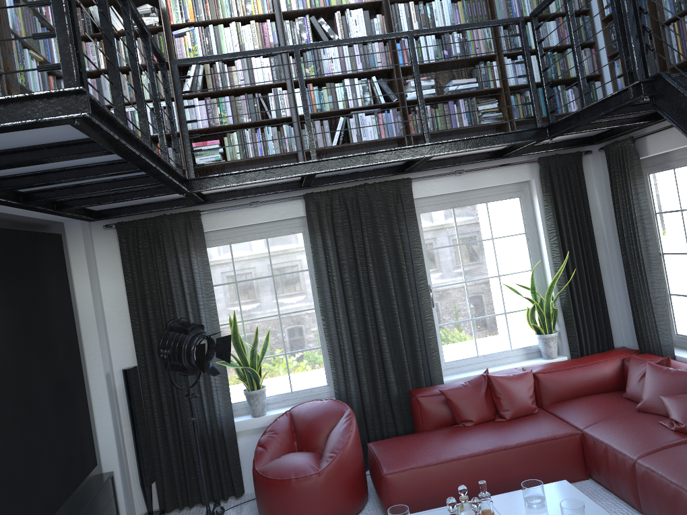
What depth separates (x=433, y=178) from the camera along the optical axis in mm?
5219

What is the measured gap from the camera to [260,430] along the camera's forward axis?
16.6 feet

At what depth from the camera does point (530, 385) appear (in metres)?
4.76

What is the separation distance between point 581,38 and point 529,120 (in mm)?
854

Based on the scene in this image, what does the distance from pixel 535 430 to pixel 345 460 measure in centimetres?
138

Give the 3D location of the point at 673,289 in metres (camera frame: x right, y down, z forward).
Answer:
(2.73, 0.26, 4.95)

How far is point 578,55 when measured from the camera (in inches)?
150

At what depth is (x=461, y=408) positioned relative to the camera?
465 cm

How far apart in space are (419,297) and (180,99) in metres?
2.49

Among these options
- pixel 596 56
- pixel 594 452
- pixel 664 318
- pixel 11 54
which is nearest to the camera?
pixel 11 54

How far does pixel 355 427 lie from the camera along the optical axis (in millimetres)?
4447

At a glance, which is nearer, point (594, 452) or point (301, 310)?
point (594, 452)

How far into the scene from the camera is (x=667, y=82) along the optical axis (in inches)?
123

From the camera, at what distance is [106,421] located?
4676mm

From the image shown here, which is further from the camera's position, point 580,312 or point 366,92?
point 580,312

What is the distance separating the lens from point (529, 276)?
17.9 feet

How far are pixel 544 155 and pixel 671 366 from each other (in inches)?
80.5

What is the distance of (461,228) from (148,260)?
272cm

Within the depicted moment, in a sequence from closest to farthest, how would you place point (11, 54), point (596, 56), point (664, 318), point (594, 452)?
point (11, 54)
point (594, 452)
point (664, 318)
point (596, 56)

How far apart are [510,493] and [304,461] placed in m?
1.42

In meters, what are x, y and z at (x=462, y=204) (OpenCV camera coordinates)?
(1.07, -0.48, 5.37)

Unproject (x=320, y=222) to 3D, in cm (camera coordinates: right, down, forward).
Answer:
(-19, -29, 500)
